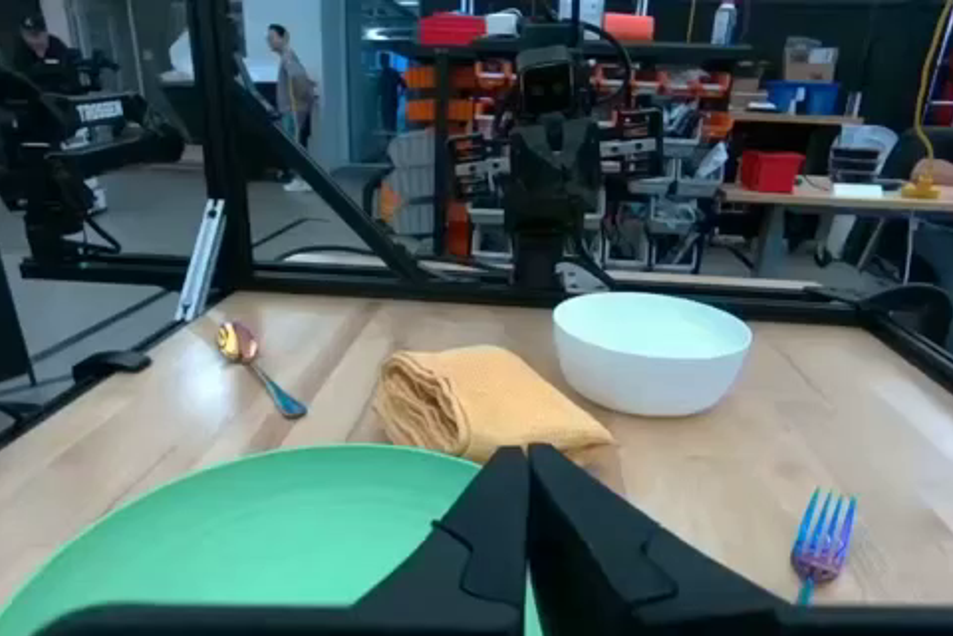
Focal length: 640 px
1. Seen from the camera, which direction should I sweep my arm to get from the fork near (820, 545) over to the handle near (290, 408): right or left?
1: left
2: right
1
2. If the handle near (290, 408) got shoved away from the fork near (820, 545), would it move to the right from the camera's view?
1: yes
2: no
2
